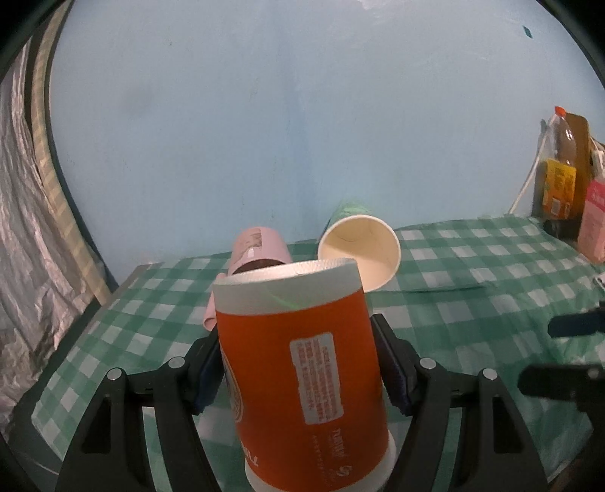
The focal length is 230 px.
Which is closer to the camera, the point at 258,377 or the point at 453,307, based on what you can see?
the point at 258,377

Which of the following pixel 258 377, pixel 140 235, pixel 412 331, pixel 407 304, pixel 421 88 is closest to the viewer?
pixel 258 377

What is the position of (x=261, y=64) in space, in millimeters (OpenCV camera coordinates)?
(-58, -272, 246)

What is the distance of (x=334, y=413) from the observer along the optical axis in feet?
0.20

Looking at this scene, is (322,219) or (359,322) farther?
(322,219)

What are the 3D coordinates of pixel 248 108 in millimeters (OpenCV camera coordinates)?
(-75, -211, 281)

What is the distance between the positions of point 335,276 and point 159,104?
1.305ft

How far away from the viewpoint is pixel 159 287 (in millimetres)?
322

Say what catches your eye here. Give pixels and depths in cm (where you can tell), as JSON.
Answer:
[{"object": "orange paper cup", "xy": [303, 363], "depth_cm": 6.5}, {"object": "pink carton", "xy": [594, 223]}, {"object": "green checked tablecloth", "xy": [473, 303], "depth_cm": 19.9}]

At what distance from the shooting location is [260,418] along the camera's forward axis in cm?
6.6

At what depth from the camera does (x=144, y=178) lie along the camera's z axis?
0.33 metres

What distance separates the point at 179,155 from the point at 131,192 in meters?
0.13

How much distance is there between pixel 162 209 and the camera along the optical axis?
35.8cm

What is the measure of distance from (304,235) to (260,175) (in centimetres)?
12.0

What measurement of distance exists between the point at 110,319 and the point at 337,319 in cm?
36.8

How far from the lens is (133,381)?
0.06 m

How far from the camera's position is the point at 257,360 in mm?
68

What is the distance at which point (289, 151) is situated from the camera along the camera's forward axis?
1.031ft
